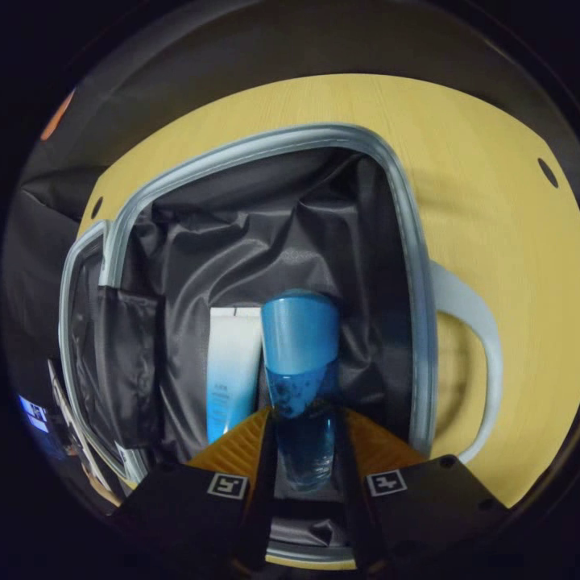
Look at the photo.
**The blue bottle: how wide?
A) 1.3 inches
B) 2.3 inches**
A

